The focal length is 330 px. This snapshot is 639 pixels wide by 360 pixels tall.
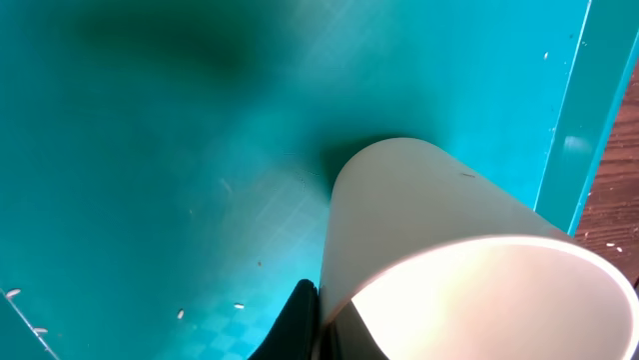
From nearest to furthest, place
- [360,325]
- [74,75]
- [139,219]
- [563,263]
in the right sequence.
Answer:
1. [360,325]
2. [563,263]
3. [74,75]
4. [139,219]

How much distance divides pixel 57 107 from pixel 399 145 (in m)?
0.129

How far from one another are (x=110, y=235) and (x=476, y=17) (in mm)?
178

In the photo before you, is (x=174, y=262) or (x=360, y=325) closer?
(x=360, y=325)

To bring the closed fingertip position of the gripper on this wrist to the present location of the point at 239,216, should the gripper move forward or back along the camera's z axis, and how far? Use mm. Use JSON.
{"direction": "forward", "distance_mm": 54}

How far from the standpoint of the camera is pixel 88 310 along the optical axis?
158 mm

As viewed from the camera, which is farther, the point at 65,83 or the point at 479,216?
the point at 65,83

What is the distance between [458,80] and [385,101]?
1.31 inches

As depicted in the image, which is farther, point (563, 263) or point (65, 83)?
point (65, 83)

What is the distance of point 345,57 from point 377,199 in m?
0.061

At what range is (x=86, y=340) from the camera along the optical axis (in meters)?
0.166

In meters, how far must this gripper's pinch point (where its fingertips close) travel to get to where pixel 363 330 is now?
0.032

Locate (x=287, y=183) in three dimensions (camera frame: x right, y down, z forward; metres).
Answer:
(-0.015, 0.001, 0.146)

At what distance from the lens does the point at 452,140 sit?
0.152 m

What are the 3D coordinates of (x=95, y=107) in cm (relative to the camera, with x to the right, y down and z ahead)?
(-8.2, -2.6, 11.7)

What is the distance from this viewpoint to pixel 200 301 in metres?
0.168

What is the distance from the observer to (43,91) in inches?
4.38

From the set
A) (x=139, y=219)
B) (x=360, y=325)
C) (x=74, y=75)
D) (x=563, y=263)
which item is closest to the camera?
(x=360, y=325)

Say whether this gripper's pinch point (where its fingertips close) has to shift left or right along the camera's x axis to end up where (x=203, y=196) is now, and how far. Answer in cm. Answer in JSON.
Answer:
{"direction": "left", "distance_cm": 5.0}

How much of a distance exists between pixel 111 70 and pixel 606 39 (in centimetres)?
19.7

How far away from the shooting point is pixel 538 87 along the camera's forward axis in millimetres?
148

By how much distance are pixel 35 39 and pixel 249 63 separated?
68 millimetres

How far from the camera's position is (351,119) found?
0.138 m

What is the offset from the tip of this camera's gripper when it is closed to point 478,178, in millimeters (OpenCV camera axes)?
(50, -34, 5)

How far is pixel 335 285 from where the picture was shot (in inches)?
2.98

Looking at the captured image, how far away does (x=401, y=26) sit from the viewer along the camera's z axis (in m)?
0.124

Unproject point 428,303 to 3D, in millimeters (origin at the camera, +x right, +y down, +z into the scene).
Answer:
(42, 48, 126)
